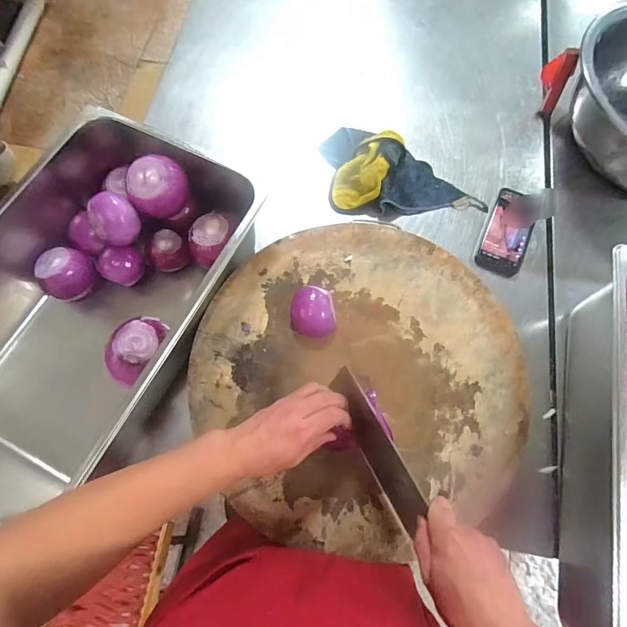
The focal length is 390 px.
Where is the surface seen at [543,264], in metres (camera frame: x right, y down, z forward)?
(0.409, -0.087, 0.694)

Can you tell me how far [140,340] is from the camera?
0.559 metres

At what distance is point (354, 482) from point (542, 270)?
49.5 cm

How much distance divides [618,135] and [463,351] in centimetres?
48.0

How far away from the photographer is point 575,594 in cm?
49.5

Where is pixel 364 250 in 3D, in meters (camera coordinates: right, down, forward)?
(0.079, -0.099, 0.613)

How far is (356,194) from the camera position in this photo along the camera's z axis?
72.1 cm

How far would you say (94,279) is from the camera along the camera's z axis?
0.648 m

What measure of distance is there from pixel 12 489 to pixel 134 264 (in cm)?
39.8

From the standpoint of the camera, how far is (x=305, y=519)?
485 mm

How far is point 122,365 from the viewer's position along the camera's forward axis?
0.552 meters

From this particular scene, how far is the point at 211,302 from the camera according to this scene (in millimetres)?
579

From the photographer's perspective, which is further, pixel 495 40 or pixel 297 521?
pixel 495 40

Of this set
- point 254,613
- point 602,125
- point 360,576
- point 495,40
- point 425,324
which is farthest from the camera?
point 495,40

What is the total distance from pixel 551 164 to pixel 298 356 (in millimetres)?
643

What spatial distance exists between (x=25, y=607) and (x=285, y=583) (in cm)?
19.5

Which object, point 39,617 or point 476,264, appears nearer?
point 39,617

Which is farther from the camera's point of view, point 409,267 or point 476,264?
point 476,264

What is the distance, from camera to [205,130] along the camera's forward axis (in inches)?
30.93

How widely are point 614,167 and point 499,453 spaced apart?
57.1cm

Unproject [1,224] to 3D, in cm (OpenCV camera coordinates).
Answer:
(-46.3, -13.2, 58.1)

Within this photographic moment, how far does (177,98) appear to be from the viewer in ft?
2.641

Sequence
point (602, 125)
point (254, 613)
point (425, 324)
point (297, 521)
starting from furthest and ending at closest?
point (602, 125) > point (425, 324) > point (297, 521) > point (254, 613)
